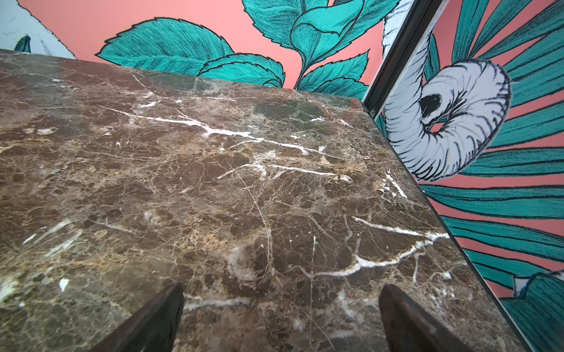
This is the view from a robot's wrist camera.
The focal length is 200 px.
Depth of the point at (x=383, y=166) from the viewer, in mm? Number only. 287
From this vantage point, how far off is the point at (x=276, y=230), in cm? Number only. 19.2
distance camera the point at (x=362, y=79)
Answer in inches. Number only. 16.9
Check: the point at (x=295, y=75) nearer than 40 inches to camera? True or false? True
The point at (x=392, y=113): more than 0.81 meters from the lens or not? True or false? False
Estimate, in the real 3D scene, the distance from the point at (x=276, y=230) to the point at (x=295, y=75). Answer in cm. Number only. 33.4
